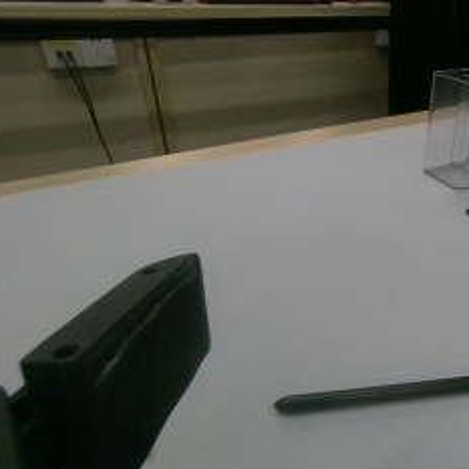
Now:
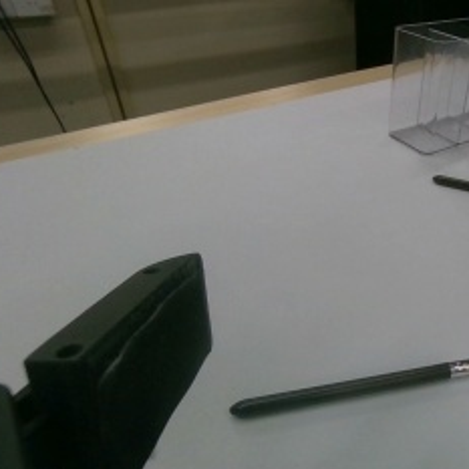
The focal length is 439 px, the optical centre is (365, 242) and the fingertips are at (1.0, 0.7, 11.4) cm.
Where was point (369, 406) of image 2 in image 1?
[407, 410]
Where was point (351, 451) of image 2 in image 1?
[390, 451]
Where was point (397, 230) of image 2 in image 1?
[431, 255]
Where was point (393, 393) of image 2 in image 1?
[429, 400]
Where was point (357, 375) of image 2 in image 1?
[394, 380]
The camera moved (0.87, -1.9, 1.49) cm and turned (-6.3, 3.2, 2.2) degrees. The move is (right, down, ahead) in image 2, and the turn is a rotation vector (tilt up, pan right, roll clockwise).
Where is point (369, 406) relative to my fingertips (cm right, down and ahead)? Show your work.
Match in image 1: (407, 410)
Lens distortion: small
With the camera's turn undone = (407, 410) rotated by (6.3, -3.2, -2.2) degrees = (387, 355)
Parallax in y = 355 - 406 = -51 px
Pixels from centre = 355 - 242 = 113 px
Depth = (focal length × move down - pixels from centre × move ahead) / parallax = (439 × (-1.9) - 113 × 1.49) / (-51) = (-834.1 - 168.37) / (-51) = -1002.47 / (-51) = 19.7 cm
Right of the camera = (x - centre x) × depth / focal length = (369 - 365) × 19.7 / 439 = 0.2 cm
Down from the camera = (y - centre y) × depth / focal length = (406 - 242) × 19.7 / 439 = 7.4 cm
From the fingertips = (right, down, depth) - fingertips = (0.2, 7.4, 19.7) - (1.0, 0.7, 11.4) = (-0.8, 6.7, 8.3) cm
Would the fingertips close on that exact spot? no
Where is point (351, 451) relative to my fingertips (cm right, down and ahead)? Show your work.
Match in image 1: (390, 451)
Lens distortion: small
With the camera's turn undone = (390, 451) rotated by (6.3, -3.2, -2.2) degrees = (372, 394)
Parallax in y = 394 - 451 = -57 px
Pixels from centre = 394 - 242 = 152 px
Depth = (focal length × move down - pixels from centre × move ahead) / parallax = (439 × (-1.9) - 152 × 1.49) / (-57) = (-834.1 - 226.48) / (-57) = -1060.58 / (-57) = 18.6 cm
Right of the camera = (x - centre x) × depth / focal length = (351 - 365) × 18.6 / 439 = -0.6 cm
Down from the camera = (y - centre y) × depth / focal length = (451 - 242) × 18.6 / 439 = 8.9 cm
From the fingertips = (right, down, depth) - fingertips = (-0.6, 8.9, 18.6) - (1.0, 0.7, 11.4) = (-1.6, 8.2, 7.2) cm
Would the fingertips close on that exact spot? no
